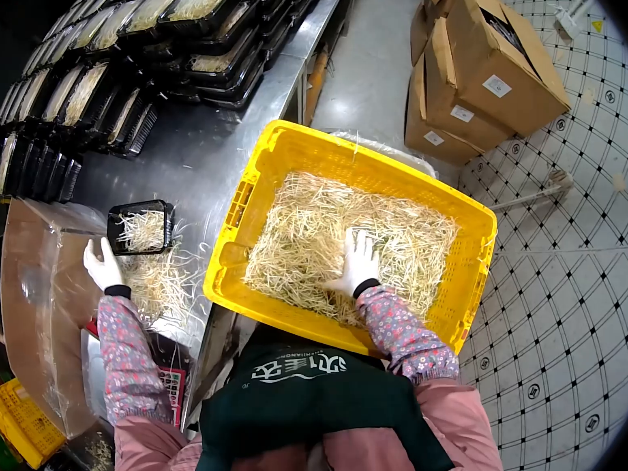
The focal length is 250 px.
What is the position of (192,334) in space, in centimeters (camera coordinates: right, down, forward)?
(-28.9, 24.2, 51.5)

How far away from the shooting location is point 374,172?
0.539 meters

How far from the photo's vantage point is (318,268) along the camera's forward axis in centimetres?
60.7

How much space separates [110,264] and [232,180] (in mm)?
331

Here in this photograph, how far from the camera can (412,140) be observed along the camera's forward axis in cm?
137.7

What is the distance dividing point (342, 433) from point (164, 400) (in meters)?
0.313

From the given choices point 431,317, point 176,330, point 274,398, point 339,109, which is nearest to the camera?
point 274,398

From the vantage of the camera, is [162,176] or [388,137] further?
[388,137]

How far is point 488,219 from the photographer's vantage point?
0.512m

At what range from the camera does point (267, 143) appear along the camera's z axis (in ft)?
1.571

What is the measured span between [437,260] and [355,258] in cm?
26.3

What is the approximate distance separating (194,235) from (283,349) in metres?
0.323

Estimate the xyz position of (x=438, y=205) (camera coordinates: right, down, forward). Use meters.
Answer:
(0.315, -0.075, 0.569)

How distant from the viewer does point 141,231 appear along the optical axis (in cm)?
49.6

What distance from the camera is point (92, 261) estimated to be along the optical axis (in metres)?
0.355

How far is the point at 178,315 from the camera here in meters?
0.511

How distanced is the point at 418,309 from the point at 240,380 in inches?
19.42

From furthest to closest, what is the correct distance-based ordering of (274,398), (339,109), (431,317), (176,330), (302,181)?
(339,109), (302,181), (431,317), (176,330), (274,398)

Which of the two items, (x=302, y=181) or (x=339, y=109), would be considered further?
(x=339, y=109)

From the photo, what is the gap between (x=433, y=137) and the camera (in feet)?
4.013

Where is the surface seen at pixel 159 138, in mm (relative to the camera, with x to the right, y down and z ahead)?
(-416, -268, 548)

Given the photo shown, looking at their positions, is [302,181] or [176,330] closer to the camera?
[176,330]

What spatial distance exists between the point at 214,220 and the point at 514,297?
3.767 ft
